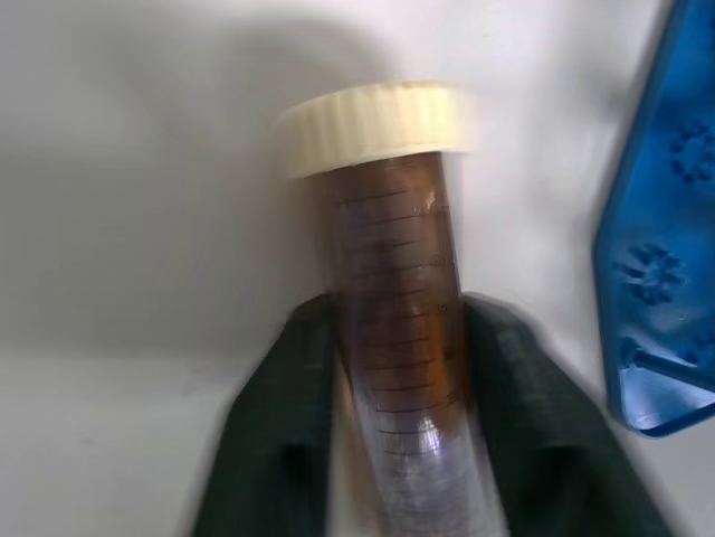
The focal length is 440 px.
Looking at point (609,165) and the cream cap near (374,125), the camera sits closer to the cream cap near (374,125).
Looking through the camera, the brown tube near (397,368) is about 0.084 metres away.
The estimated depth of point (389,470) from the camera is 0.091 metres.
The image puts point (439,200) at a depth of 0.083 metres.
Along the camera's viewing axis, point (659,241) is 0.126 metres out.
